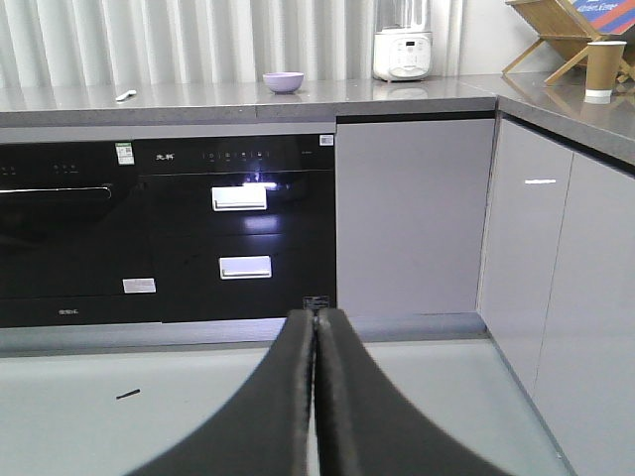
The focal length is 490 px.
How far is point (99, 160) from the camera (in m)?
1.41
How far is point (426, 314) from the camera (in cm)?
166.7
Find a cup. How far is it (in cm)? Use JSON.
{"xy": [605, 67], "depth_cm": 122.4}
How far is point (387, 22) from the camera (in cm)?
185.2
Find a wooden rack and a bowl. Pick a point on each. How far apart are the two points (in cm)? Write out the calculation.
Wooden rack: at (556, 34), depth ≈ 170.2 cm
Bowl: at (285, 81), depth ≈ 157.9 cm
Offset across the image ≈ 94.0 cm
Depth offset = 170.2 - 157.9 = 12.3 cm
Distance = √(offset across the image² + depth offset²) = √(94.0² + 12.3²) = 94.8 cm
